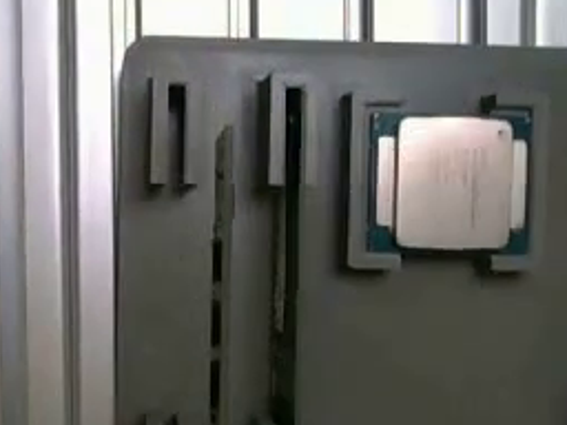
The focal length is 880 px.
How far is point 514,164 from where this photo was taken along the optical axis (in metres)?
0.30

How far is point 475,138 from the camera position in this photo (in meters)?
0.29

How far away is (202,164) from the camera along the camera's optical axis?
0.29m

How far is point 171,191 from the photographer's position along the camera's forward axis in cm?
28.8

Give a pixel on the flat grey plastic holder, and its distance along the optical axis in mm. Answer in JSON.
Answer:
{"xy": [430, 368], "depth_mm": 302}

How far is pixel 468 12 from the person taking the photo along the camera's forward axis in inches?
12.53

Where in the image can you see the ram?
(215, 368)

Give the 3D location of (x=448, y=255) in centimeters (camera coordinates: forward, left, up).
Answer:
(30.4, -5.4, -1.5)

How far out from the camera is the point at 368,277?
29.8 centimetres

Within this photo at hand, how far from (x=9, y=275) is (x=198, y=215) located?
2.63 inches

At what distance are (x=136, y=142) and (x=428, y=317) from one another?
0.374ft

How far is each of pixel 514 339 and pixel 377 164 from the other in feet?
0.26

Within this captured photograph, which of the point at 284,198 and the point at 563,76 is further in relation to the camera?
the point at 563,76

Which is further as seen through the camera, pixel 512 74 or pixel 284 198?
pixel 512 74

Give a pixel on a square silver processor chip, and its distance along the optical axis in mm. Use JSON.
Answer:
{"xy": [455, 182], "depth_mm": 290}

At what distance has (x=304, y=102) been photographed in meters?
0.27

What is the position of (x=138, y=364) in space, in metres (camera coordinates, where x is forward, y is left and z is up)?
(0.286, 0.048, -0.051)

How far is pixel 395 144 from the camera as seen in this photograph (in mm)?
288

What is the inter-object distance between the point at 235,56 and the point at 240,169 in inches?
1.47
